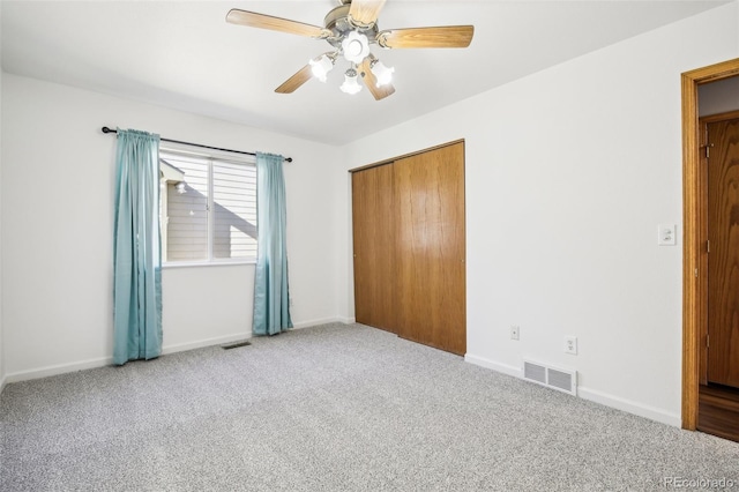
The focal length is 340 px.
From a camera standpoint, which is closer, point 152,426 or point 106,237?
point 152,426

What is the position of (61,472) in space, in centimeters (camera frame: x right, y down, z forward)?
(-148, 109, 165)

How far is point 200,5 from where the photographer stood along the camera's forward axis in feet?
6.31

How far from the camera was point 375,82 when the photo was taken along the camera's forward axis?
2.32 m

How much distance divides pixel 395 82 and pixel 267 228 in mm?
2158

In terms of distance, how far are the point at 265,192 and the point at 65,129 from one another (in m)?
1.79

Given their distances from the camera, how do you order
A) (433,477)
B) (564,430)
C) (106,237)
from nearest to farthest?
(433,477) < (564,430) < (106,237)

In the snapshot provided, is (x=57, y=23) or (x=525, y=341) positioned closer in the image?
(x=57, y=23)

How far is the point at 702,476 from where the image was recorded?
1599 mm

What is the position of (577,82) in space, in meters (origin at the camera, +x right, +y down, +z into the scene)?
(1.49, -1.17, 2.46)

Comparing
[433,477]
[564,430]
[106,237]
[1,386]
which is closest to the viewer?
[433,477]

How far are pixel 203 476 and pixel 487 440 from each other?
1.47 meters

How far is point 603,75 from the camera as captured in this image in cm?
234

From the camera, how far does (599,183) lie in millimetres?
2361

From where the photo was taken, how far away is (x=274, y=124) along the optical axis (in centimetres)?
388

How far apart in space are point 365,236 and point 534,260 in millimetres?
2279

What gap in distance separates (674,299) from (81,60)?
4.30 meters

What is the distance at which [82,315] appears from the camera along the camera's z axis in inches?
118

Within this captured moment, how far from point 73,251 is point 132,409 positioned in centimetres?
157

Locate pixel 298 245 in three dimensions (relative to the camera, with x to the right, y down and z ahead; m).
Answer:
(-0.91, -0.01, 4.41)

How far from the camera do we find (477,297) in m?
3.13

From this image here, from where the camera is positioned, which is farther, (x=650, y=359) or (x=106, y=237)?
(x=106, y=237)

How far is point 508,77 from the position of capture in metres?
2.78
